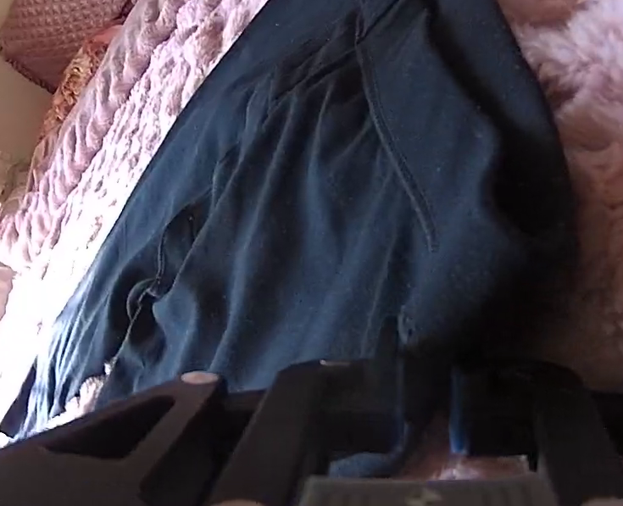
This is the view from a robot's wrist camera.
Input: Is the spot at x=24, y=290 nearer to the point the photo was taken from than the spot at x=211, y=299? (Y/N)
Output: N.
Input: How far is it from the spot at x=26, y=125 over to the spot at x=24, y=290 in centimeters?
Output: 111.1
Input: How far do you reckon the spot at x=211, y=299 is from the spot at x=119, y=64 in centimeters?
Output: 92.7
